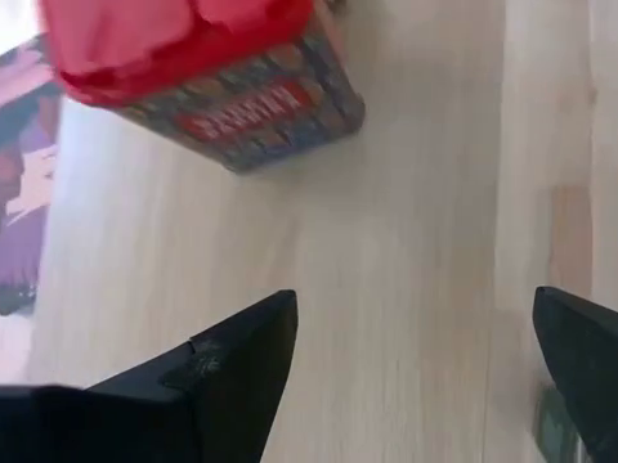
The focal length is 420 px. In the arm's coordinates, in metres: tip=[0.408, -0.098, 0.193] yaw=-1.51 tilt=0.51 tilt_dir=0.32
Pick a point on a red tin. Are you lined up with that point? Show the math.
Red tin: pixel (202, 64)
Spot straight below the gripper: (427, 299)
Gap right in the picture ≈ -0.043 m
Gap up in the picture ≈ 0.054 m
Picture right, in the arm's axes = (cos(yaw), sin(yaw)) = (cos(-1.51), sin(-1.51)) = (0.061, -0.998)
Picture up, in the arm's axes = (-sin(yaw), cos(yaw)) = (0.998, 0.061)
Move = gap right × picture right + gap up × picture up = -0.043 × (0.061, -0.998) + 0.054 × (0.998, 0.061) = (0.051, 0.046) m
Goal = tip + move = (0.408, -0.098) + (0.051, 0.046) = (0.459, -0.052) m
Distance to move = √(0.051² + 0.046²) = 0.069 m
Lined up (within 0.02 m)? 0.069 ≥ 0.02, so no
